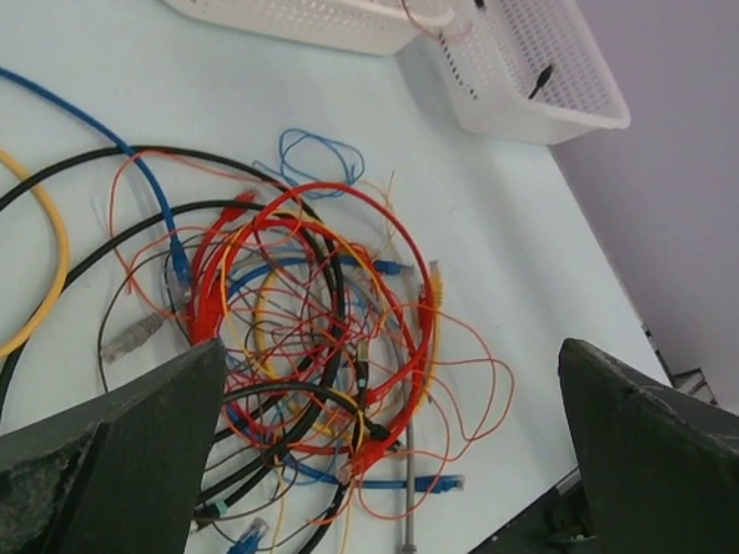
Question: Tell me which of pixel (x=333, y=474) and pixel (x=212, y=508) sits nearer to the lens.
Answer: pixel (x=212, y=508)

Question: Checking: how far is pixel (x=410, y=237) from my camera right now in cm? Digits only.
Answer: 53.8

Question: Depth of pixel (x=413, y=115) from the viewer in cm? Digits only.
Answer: 66.9

